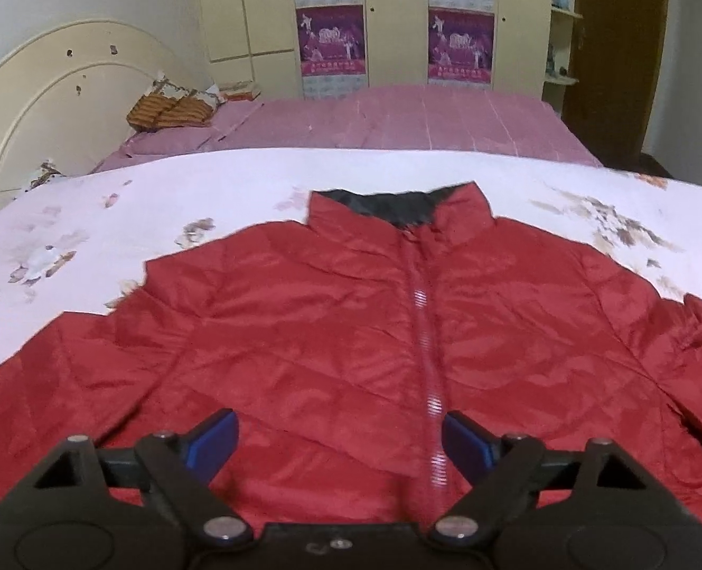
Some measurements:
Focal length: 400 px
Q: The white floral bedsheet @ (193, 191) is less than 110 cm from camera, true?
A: Yes
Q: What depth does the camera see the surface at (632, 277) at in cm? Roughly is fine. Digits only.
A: 33
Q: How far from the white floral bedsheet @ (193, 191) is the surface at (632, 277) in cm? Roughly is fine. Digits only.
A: 54
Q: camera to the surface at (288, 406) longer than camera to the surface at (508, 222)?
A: No
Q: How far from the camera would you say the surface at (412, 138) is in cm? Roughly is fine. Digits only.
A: 127
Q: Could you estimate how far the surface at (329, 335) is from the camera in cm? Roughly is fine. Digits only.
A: 28
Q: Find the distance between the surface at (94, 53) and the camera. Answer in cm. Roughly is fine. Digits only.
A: 112
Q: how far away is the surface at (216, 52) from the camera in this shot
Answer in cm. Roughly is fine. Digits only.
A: 208
